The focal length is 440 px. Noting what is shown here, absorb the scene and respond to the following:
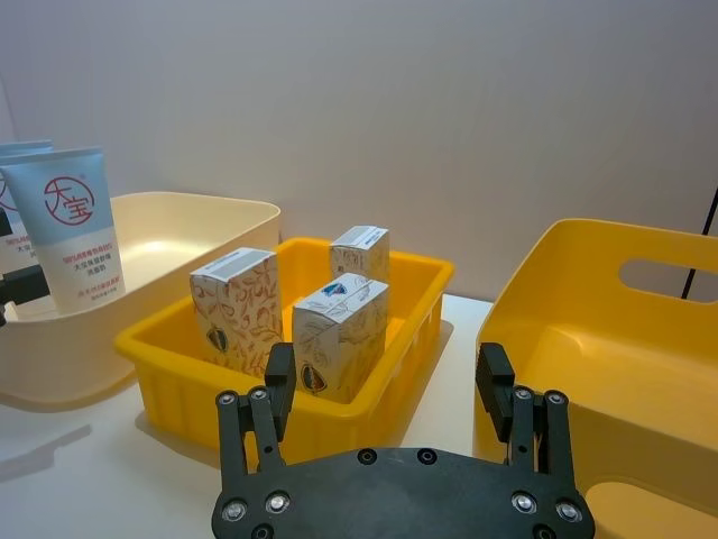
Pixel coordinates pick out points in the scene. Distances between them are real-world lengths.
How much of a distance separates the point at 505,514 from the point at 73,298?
0.38 metres

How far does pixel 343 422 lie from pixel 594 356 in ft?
0.94

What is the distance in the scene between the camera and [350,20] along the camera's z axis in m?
0.46

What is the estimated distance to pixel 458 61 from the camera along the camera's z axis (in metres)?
0.44

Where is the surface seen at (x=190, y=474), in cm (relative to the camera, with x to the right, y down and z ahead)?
(-10.7, 12.9, 27.5)

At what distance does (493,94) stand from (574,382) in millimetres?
282

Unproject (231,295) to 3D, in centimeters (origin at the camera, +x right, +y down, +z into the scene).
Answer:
(-8.9, 1.8, 30.3)

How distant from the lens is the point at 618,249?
39.6 cm

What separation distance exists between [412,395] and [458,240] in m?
0.21

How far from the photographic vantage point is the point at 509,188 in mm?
462

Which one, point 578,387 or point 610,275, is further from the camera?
point 610,275

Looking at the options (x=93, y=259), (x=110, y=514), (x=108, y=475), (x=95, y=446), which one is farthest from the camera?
(x=93, y=259)

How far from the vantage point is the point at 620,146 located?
1.342ft

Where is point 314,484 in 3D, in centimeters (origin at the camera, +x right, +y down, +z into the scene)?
(-1.2, 5.4, 11.1)

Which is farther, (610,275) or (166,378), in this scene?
(610,275)

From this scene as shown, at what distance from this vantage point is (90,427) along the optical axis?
1.015 ft

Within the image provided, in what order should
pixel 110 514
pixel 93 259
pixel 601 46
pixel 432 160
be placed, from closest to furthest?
pixel 110 514, pixel 93 259, pixel 601 46, pixel 432 160

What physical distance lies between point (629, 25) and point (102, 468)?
0.53m

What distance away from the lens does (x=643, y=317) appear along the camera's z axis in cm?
40.2

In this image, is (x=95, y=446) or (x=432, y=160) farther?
(x=432, y=160)

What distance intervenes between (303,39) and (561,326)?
0.41m

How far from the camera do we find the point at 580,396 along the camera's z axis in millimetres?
359

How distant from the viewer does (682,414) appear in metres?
0.34
